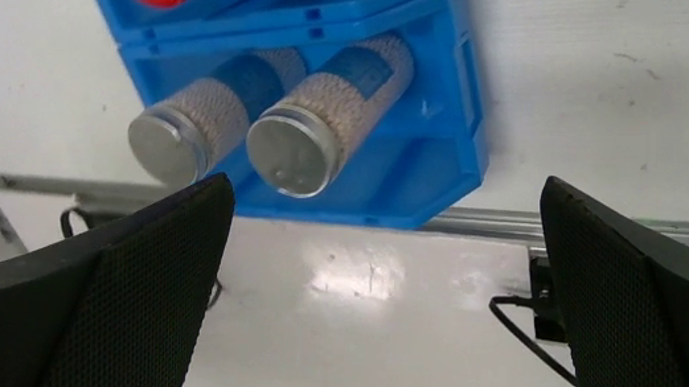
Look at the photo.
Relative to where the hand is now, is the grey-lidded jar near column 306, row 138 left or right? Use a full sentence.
Horizontally, the grey-lidded jar near column 306, row 138 is offset from the gripper to the left.
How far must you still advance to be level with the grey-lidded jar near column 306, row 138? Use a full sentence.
To be level with the grey-lidded jar near column 306, row 138, the gripper must still advance 103 millimeters.
